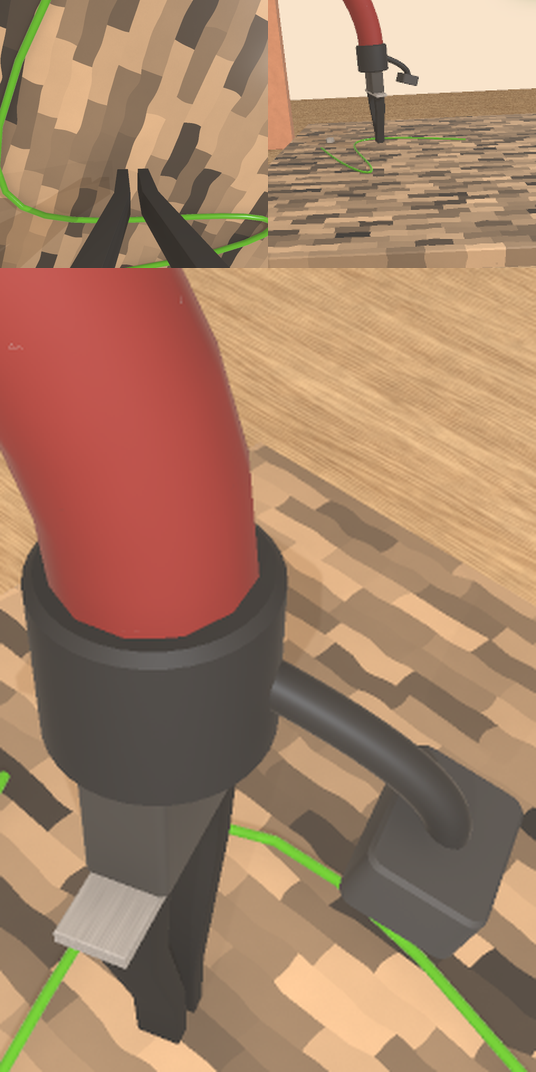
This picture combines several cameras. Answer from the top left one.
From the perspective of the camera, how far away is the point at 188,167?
0.567 feet

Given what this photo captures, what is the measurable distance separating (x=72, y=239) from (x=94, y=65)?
0.159m

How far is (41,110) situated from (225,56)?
0.141 metres

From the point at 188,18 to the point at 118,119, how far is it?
8.6cm

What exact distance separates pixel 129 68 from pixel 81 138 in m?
0.066

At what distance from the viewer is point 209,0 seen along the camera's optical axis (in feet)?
0.444

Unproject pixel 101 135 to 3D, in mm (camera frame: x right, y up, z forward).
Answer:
(-26, -1, 158)

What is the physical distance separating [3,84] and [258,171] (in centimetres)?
21.8

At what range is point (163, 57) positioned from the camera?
14.4 cm

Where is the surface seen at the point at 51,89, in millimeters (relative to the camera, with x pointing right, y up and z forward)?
(-61, 33, 144)

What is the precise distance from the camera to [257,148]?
0.564 ft

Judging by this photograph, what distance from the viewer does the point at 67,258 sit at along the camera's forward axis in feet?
0.636

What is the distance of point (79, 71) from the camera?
0.142m

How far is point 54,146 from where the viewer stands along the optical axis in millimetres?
158

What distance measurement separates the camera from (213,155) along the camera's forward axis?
0.171m

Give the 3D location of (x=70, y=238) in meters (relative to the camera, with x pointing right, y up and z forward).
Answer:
(-0.060, -0.099, 0.187)

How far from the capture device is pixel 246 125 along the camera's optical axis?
6.49 inches

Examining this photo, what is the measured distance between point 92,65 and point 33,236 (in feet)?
0.536
